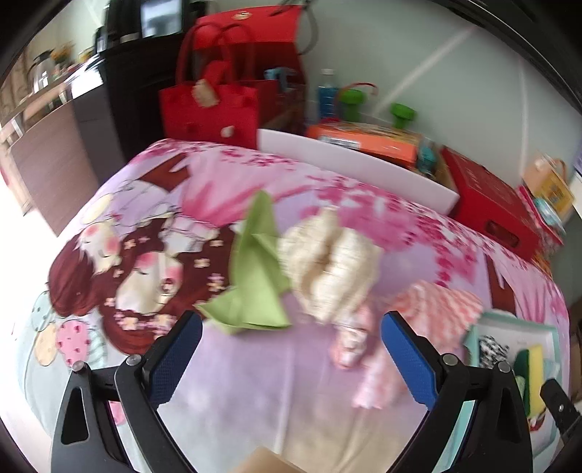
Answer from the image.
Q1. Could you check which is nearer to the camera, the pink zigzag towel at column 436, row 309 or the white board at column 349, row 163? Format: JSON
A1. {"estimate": "pink zigzag towel"}

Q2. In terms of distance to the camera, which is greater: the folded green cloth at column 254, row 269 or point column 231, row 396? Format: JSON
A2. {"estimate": "folded green cloth at column 254, row 269"}

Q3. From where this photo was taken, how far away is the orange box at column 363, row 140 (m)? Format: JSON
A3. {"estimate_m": 0.385}

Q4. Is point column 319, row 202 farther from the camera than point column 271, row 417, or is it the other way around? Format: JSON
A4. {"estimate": "point column 319, row 202"}

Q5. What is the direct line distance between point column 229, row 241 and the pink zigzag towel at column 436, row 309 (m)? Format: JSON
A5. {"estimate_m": 0.241}

